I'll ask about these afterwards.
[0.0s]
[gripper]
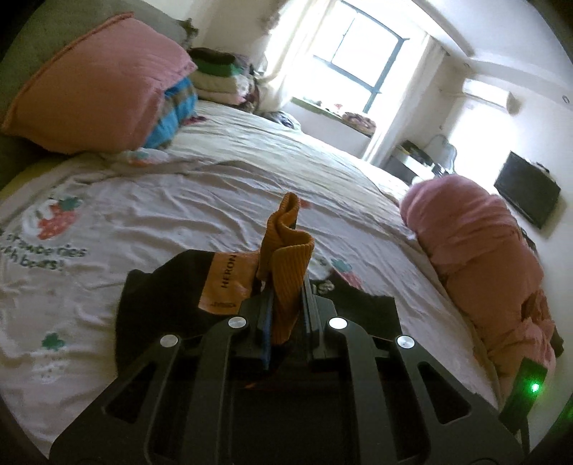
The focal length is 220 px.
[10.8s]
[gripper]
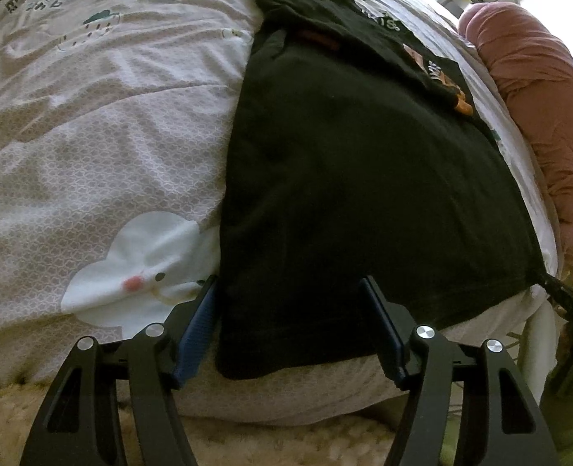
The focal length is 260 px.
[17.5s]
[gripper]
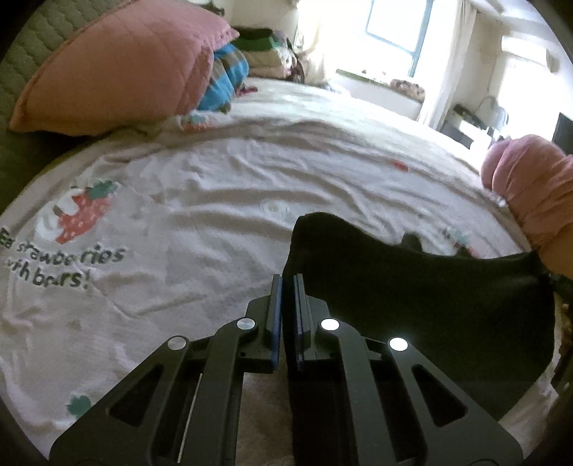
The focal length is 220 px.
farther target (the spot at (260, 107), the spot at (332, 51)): the spot at (332, 51)
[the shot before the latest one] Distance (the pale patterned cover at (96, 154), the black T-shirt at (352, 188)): 0.14 metres
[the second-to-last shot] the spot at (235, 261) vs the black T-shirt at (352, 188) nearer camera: the spot at (235, 261)
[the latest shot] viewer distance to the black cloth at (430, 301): 0.15 metres
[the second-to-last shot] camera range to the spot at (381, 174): 0.15 metres
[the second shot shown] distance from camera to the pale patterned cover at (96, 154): 0.09 metres
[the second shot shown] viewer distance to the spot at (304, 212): 0.12 metres
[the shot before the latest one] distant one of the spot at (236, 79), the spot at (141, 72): the spot at (236, 79)
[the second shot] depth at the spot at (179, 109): 0.12 metres
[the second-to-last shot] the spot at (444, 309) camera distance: 0.14 metres
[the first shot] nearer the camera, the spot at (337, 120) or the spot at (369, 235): the spot at (369, 235)
